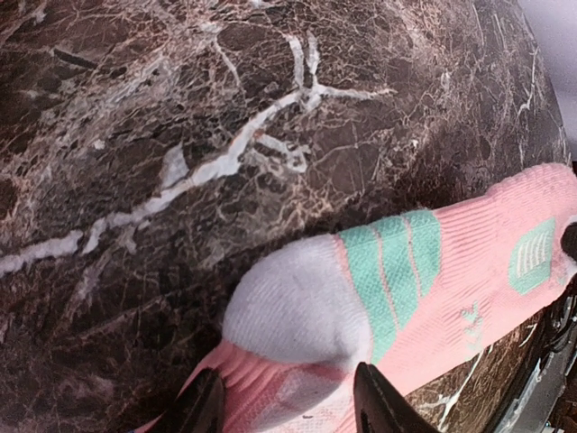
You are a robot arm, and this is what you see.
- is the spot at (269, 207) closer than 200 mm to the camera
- Yes.
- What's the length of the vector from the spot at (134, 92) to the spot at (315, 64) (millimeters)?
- ~68 mm.
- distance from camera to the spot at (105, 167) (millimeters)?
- ~80 mm.
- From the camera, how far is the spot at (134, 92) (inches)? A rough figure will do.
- ~3 in.
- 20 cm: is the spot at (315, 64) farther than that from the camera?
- No.
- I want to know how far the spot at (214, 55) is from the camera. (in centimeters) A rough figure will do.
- ~9 cm.
